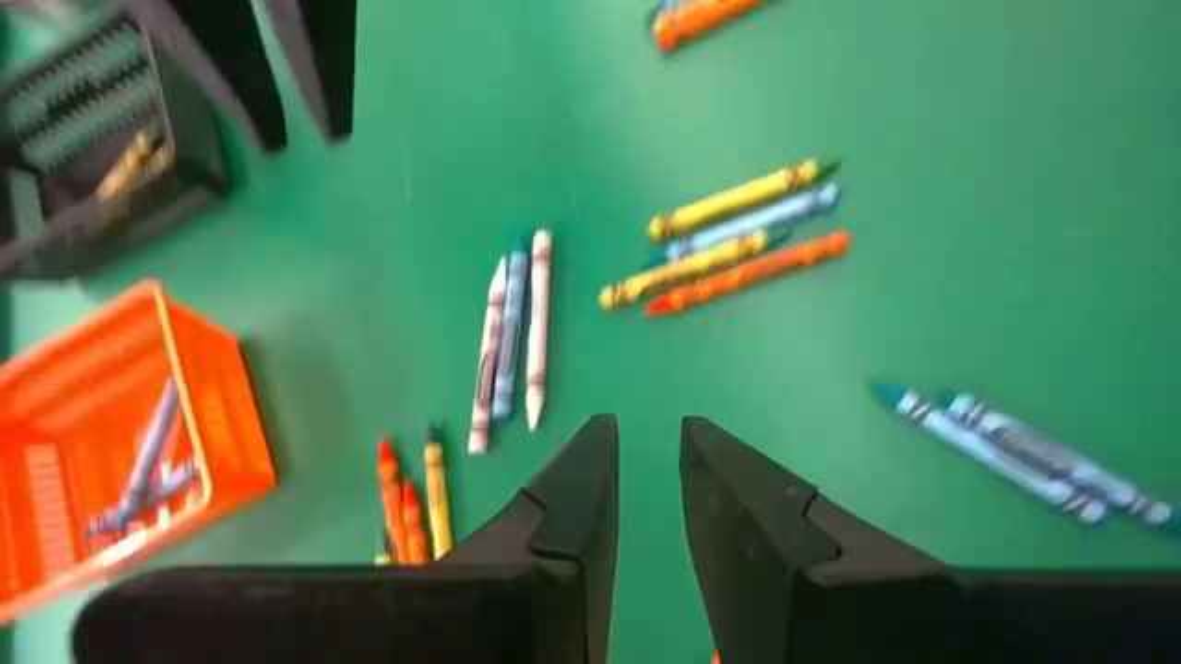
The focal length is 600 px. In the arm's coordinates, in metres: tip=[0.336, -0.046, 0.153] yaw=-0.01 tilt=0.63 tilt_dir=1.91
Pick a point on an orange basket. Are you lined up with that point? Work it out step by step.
Orange basket: pixel (83, 384)
Going straight down, the gripper lands at: (708, 466)
Gap right in the picture ≈ -0.321 m
Gap up in the picture ≈ 0.043 m
Picture right, in the arm's axes = (cos(yaw), sin(yaw)) = (cos(-0.01), sin(-0.01)) = (1.000, -0.010)
Picture up, in the arm's axes = (-sin(yaw), cos(yaw)) = (0.010, 1.000)
Move = gap right × picture right + gap up × picture up = -0.321 × (1.000, -0.010) + 0.043 × (0.010, 1.000) = (-0.321, 0.046) m
Target = tip + move = (0.336, -0.046) + (-0.321, 0.046) = (0.015, 0.000) m
Distance to move = √((-0.321)² + 0.046²) = 0.324 m
Lined up (within 0.02 m)? 0.324 ≥ 0.02, so no
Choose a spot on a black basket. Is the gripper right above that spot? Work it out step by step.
Black basket: pixel (104, 100)
Going straight down, the gripper lands at: (708, 466)
Gap right in the picture ≈ -0.350 m
Gap up in the picture ≈ 0.218 m
Picture right, in the arm's axes = (cos(yaw), sin(yaw)) = (cos(-0.01), sin(-0.01)) = (1.000, -0.010)
Picture up, in the arm's axes = (-sin(yaw), cos(yaw)) = (0.010, 1.000)
Move = gap right × picture right + gap up × picture up = -0.350 × (1.000, -0.010) + 0.218 × (0.010, 1.000) = (-0.348, 0.222) m
Target = tip + move = (0.336, -0.046) + (-0.348, 0.222) = (-0.012, 0.176) m
Distance to move = √((-0.348)² + 0.222²) = 0.413 m
Lined up (within 0.02 m)? 0.413 ≥ 0.02, so no
